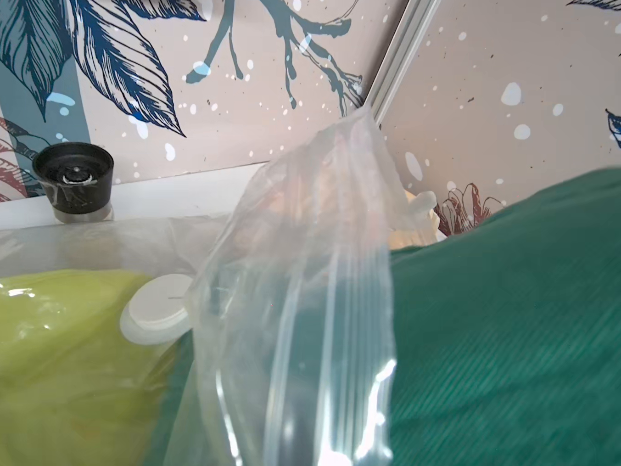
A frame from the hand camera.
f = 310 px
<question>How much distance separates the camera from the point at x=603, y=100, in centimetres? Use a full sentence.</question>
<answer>The point at x=603, y=100 is at a depth of 49.3 cm.</answer>
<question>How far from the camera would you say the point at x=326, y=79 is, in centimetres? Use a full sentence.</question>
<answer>The estimated depth of the point at x=326, y=79 from the camera is 65.0 cm.</answer>
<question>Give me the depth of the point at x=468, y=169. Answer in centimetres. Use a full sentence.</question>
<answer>Looking through the camera, the point at x=468, y=169 is about 64.2 cm away.</answer>
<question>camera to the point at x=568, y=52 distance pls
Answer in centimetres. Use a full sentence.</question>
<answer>From the look of it, the point at x=568, y=52 is 50.6 cm from the camera.</answer>
